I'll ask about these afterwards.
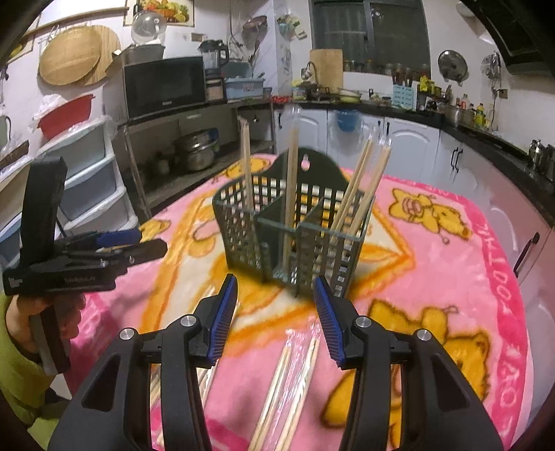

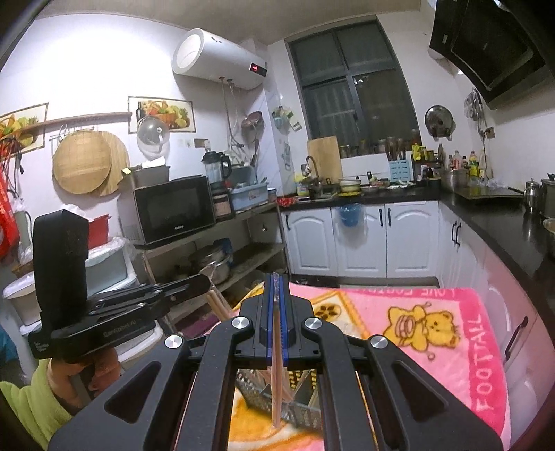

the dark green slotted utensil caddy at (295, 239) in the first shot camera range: 8.3 in.
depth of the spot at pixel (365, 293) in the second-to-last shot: 9.9 in.
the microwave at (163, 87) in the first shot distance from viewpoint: 27.0 in.
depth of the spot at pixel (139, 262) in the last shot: 33.9 in.
